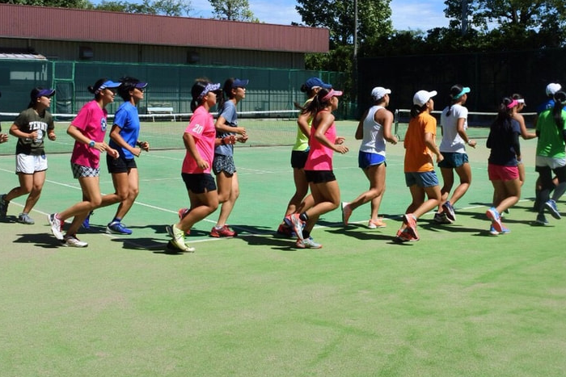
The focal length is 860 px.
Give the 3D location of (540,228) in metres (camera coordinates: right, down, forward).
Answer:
(3.29, 0.52, 10.85)

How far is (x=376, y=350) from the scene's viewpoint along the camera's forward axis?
19.1 feet

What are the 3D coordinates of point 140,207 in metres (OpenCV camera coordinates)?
(-2.08, 0.26, 12.80)

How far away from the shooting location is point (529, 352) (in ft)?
18.8

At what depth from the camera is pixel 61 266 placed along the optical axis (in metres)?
8.62

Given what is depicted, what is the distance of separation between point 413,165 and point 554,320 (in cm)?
398

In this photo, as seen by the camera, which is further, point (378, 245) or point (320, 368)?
point (378, 245)

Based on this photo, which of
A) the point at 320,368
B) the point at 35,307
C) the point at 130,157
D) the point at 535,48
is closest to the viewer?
the point at 320,368

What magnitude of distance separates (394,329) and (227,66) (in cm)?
4153

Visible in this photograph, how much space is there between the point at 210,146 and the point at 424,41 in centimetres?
4230

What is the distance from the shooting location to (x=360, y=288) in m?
7.62

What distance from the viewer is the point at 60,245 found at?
976cm

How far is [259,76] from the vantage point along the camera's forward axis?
44819 mm

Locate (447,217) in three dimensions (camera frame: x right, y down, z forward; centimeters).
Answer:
(218, 39, 1132)

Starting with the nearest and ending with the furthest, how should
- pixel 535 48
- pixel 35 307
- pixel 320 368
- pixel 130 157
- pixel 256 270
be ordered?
1. pixel 320 368
2. pixel 35 307
3. pixel 256 270
4. pixel 130 157
5. pixel 535 48

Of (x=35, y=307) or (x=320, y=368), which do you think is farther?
(x=35, y=307)

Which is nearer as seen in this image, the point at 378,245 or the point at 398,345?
the point at 398,345

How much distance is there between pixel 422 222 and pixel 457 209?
1341 millimetres

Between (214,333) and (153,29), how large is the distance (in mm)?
44008

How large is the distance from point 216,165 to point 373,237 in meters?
2.06

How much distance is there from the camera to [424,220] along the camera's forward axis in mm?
11579

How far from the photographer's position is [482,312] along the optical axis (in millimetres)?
6746

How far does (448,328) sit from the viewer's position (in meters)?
6.31
